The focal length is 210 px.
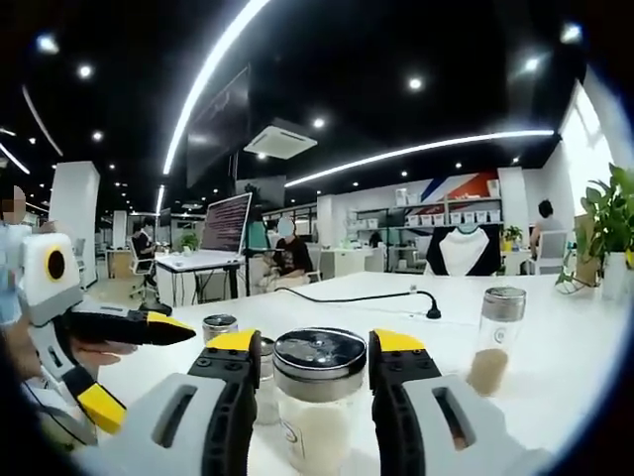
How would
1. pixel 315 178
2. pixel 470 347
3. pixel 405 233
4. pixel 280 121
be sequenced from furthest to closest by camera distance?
pixel 315 178, pixel 405 233, pixel 280 121, pixel 470 347

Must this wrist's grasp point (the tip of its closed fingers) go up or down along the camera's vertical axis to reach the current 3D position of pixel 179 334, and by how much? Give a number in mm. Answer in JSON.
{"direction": "down", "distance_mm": 31}

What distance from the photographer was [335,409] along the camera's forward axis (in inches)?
3.24

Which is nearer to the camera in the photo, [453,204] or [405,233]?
[453,204]

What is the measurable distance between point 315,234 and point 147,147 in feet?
15.730

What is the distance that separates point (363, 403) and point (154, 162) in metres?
5.245

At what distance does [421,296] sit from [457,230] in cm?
67.0

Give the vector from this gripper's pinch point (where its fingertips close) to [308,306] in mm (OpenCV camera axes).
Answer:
(-30, 138, 434)

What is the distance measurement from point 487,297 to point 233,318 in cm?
28.9

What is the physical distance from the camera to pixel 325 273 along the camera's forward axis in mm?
3803

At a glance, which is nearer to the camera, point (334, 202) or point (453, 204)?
point (453, 204)

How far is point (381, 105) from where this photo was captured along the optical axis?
259.1 cm

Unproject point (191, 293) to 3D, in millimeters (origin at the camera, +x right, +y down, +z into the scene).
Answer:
(-1173, 526, 1686)

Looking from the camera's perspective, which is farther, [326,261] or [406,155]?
[406,155]

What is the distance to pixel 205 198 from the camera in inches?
204.15

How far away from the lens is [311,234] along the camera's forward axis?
5859 mm

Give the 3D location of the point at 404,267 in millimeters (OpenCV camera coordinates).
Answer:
(2159, 717, 4705)

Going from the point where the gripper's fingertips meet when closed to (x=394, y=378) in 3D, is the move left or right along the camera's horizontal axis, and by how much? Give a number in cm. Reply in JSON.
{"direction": "right", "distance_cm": 1.8}

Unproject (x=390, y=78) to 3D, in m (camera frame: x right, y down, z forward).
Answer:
(0.962, -2.025, 1.969)

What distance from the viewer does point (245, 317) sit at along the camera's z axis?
1.489 ft

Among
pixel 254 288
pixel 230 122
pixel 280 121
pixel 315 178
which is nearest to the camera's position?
pixel 230 122

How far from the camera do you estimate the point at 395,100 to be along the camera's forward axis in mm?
2425

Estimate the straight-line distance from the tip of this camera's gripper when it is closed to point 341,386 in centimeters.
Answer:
4.7

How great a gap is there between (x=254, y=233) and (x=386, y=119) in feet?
9.237

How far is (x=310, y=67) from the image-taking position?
185.8 cm

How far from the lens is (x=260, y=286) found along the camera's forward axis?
2.050 m

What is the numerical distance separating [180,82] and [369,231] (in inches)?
213.76
